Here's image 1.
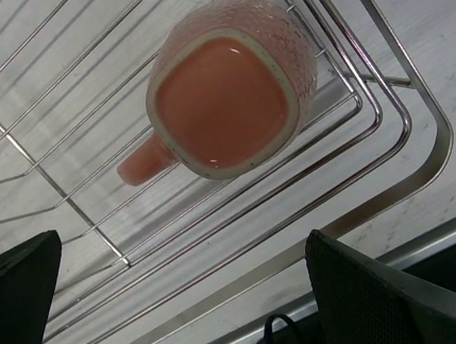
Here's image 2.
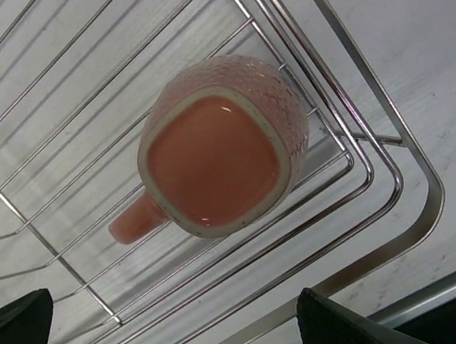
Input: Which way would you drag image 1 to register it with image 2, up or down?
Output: down
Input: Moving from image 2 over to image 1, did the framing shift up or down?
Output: down
